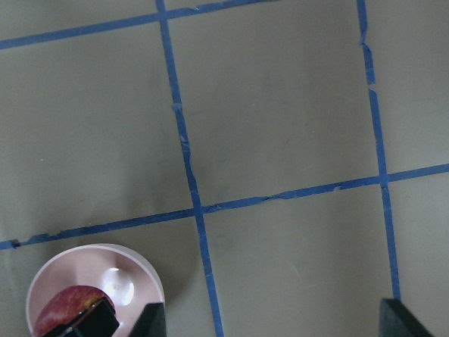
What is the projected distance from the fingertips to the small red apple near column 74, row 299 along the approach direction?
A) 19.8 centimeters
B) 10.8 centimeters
A)
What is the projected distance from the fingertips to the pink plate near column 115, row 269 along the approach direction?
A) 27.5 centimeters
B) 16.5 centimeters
A)
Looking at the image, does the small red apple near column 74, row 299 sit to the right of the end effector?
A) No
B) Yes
A)
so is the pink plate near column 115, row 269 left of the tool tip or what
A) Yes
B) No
A)
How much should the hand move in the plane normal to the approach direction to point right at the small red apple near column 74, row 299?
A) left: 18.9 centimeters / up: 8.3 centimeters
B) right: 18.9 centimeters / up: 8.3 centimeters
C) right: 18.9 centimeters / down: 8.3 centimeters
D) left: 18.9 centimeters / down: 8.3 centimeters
D)
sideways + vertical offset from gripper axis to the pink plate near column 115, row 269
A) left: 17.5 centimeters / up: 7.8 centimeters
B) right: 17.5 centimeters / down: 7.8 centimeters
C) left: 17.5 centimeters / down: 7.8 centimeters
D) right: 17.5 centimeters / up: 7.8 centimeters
C)
